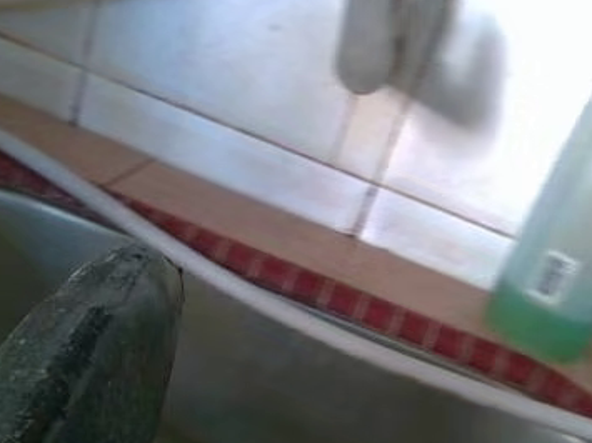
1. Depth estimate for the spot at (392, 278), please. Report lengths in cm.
38.4 centimetres
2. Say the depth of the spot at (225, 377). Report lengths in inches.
14.0 inches
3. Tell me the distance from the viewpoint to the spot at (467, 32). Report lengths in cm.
36.7 centimetres
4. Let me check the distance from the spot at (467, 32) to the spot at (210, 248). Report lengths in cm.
18.6 centimetres
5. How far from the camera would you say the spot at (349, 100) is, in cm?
39.3 centimetres
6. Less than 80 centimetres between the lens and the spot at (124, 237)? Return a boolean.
true
